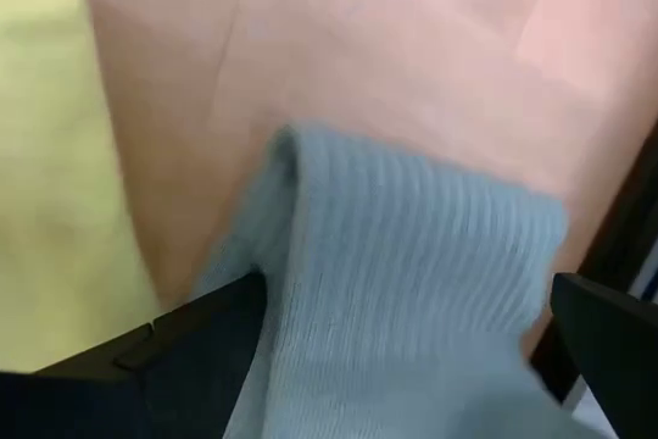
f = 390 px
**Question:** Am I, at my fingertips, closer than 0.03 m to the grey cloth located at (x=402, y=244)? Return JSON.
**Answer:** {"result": true}

